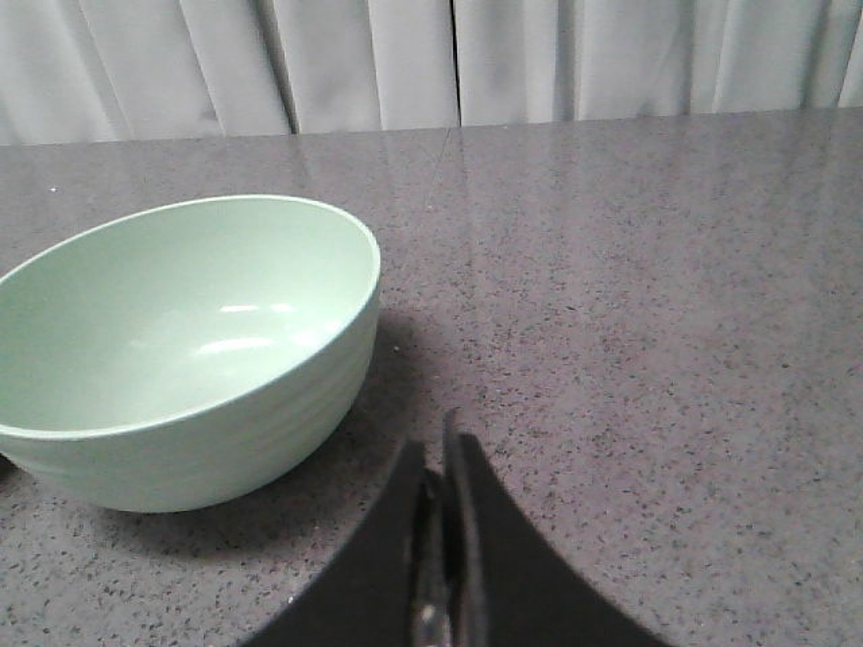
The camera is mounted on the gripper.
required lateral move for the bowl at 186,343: left
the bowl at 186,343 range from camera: 40.4 centimetres
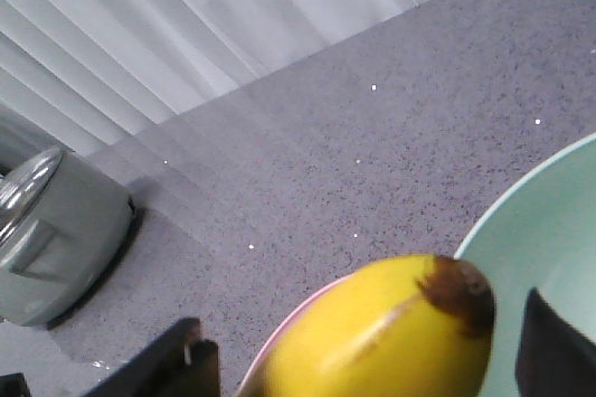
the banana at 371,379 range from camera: 9.5 centimetres
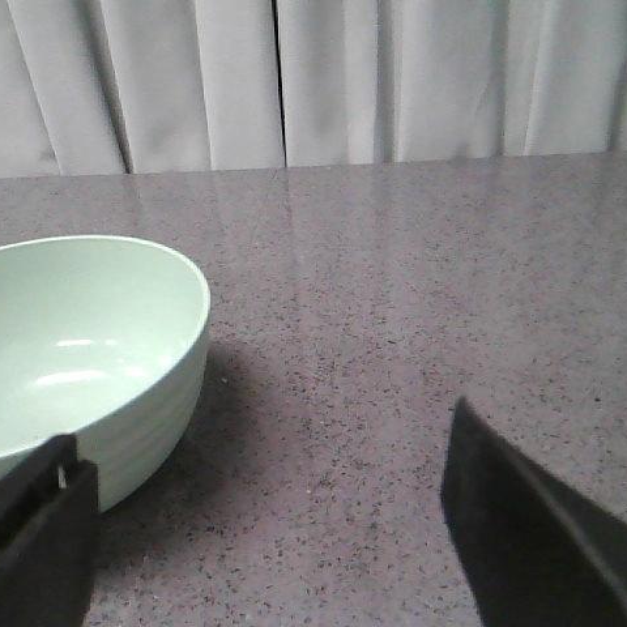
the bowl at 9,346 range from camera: 40.9 centimetres
